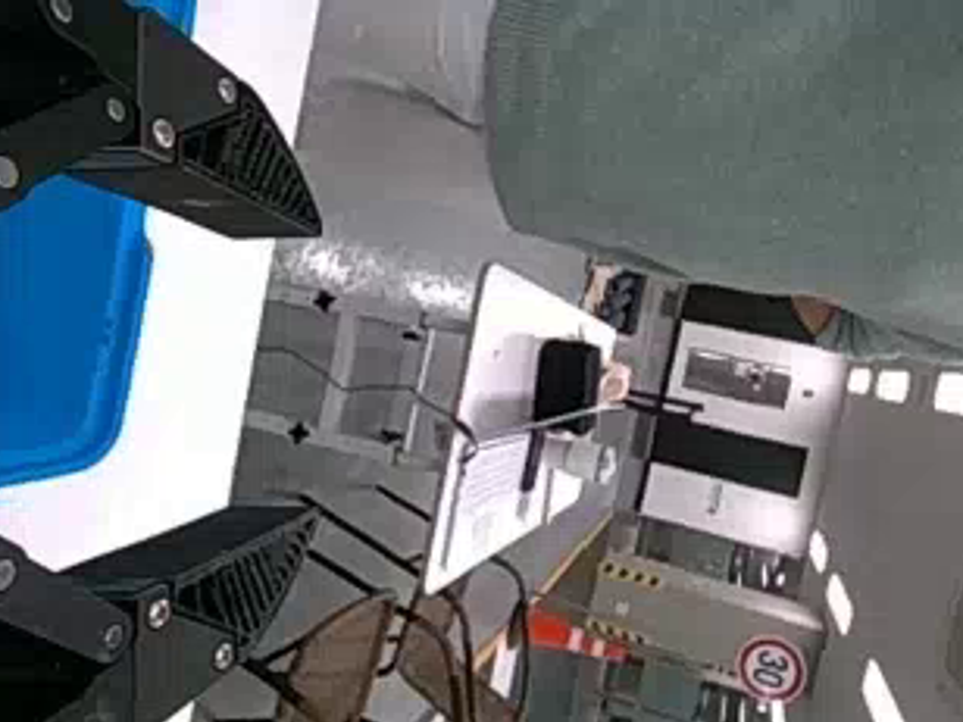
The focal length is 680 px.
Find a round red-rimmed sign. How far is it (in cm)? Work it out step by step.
Position in the image: (770, 664)
Opposite edges: (739, 670), (805, 670)
Size in pixels = 805 - 739 = 66 px
Physical size: about 43.0 cm
Depth = focal length * physical size / size in pixels = 680 * 43.0 / 66 = 443.0 cm
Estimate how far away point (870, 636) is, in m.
5.486
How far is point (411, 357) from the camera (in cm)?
246.2
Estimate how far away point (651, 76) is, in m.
0.655
